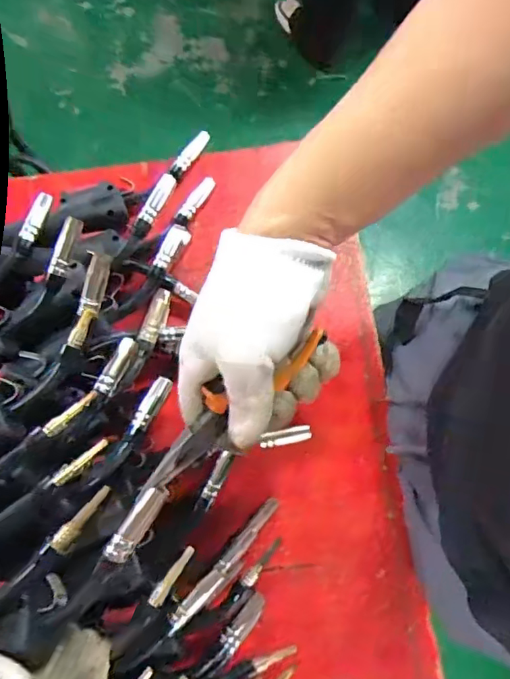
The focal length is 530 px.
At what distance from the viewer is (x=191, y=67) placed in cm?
144.0

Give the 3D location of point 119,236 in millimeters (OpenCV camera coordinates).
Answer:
(-147, -111, 573)

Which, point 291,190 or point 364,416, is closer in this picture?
point 291,190

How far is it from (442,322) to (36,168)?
1075 mm

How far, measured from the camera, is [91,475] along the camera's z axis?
441mm

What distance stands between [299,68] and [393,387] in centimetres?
115.9

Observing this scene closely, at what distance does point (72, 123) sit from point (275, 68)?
21.97 inches

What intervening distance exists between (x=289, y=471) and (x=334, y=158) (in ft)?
1.14

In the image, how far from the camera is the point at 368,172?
0.29 m

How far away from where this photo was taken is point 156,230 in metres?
0.58

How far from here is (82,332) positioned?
0.42 metres

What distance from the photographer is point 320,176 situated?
28.9 centimetres

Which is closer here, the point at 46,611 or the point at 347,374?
the point at 46,611

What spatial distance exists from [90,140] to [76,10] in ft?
1.10

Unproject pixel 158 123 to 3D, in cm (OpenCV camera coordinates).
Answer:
(-27.5, -61.9, 152.0)

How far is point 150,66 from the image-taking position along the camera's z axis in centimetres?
145.7

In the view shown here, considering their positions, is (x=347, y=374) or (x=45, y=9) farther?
(x=45, y=9)

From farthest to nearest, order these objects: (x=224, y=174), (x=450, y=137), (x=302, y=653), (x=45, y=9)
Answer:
(x=45, y=9)
(x=224, y=174)
(x=302, y=653)
(x=450, y=137)

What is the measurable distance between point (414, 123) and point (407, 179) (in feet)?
0.10

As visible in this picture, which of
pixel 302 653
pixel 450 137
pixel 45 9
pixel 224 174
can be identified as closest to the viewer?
pixel 450 137

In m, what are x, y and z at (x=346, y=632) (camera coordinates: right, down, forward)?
(0.088, 0.284, 0.514)

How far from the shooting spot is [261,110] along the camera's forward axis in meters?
1.49

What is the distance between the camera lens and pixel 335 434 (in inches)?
21.84
